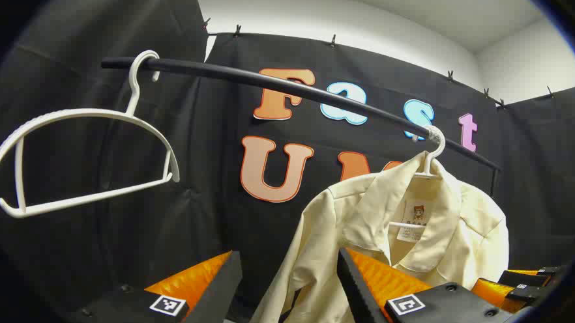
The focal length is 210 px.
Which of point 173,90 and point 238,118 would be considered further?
point 238,118

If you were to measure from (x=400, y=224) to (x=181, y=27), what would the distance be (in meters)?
1.101

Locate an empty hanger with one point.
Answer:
(75, 149)

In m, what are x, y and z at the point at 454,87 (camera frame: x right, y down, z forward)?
(1.080, -0.541, 0.938)

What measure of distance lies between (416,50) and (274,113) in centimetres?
115.5

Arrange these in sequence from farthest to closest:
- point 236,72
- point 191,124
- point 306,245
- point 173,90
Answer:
point 191,124
point 173,90
point 306,245
point 236,72

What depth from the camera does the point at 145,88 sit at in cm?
59.5

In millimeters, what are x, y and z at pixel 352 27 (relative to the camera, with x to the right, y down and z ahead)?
(435, -1026, 1082)

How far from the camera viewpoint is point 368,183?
1.144 feet

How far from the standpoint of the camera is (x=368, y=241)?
29.6cm

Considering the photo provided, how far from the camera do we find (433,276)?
23.0cm

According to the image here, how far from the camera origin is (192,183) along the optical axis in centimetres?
95.2

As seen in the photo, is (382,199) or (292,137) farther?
(292,137)

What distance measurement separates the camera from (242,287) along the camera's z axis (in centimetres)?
93.9

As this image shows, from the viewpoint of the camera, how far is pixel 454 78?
995 mm

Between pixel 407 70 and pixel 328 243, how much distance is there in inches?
47.11

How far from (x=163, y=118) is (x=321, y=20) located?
1.207 m

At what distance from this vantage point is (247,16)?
111.0cm
